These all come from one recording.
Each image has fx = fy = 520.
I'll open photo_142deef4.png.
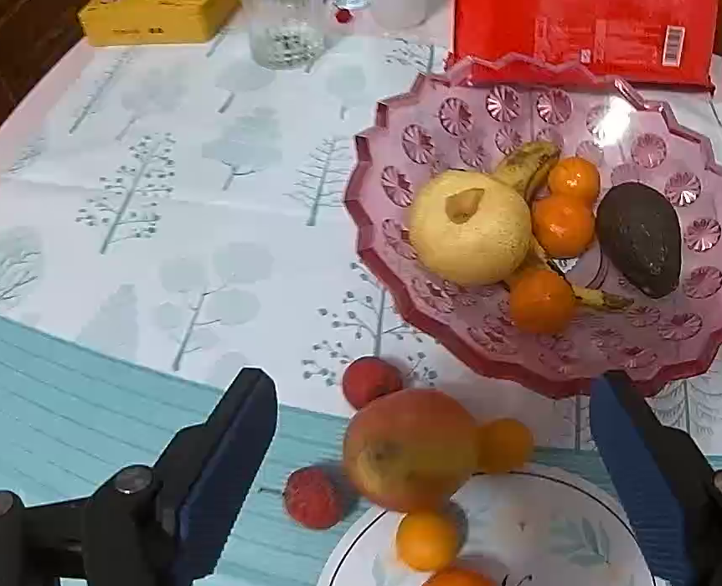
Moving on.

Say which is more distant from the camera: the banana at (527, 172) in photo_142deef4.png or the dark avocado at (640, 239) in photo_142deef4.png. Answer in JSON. {"value": "banana"}
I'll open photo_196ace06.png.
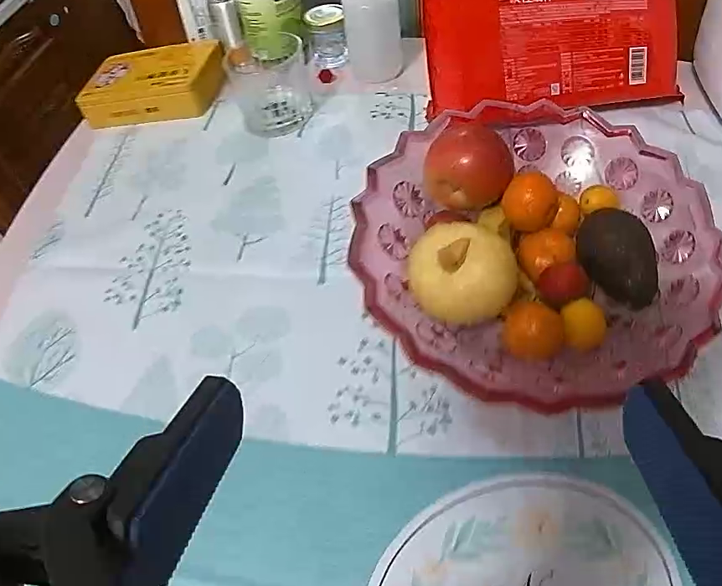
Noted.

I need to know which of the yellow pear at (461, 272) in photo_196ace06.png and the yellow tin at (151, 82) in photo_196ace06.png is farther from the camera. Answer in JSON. {"value": "yellow tin"}
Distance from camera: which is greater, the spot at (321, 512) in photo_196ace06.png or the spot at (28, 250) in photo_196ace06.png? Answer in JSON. {"value": "spot at (28, 250) in photo_196ace06.png"}
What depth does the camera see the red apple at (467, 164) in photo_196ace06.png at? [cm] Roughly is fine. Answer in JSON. {"value_cm": 36}
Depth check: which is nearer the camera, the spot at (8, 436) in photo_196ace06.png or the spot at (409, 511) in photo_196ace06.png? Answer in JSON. {"value": "spot at (409, 511) in photo_196ace06.png"}
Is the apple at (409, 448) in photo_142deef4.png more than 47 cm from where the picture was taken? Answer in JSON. {"value": false}
